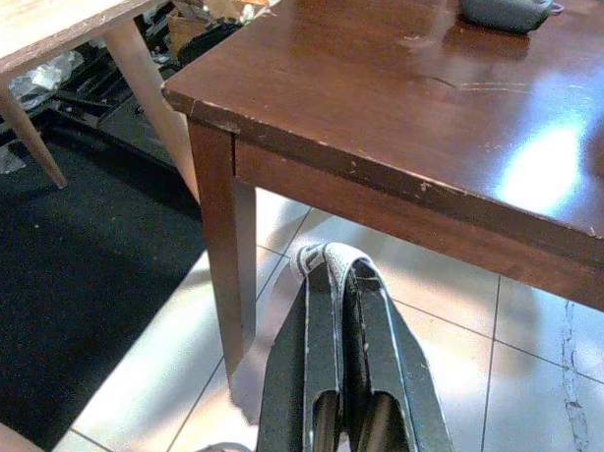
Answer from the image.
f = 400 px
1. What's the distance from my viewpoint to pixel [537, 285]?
~0.314 m
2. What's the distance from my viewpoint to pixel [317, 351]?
~0.073 m
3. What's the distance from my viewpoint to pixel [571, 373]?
~0.959 m
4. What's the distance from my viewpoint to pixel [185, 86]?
~0.332 m
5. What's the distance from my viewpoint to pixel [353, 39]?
~0.409 m
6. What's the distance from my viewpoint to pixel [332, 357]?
~0.072 m
